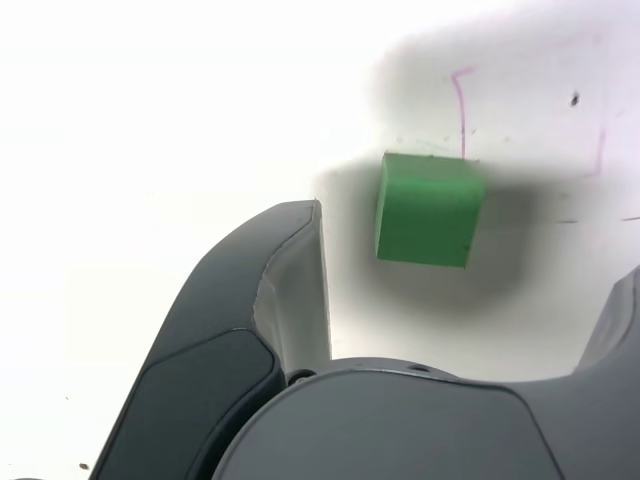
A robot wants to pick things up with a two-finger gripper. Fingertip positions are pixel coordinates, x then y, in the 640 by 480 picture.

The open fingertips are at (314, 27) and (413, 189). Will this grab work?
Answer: No

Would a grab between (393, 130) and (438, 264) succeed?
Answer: Yes

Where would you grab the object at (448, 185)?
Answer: [[358, 194], [485, 208]]

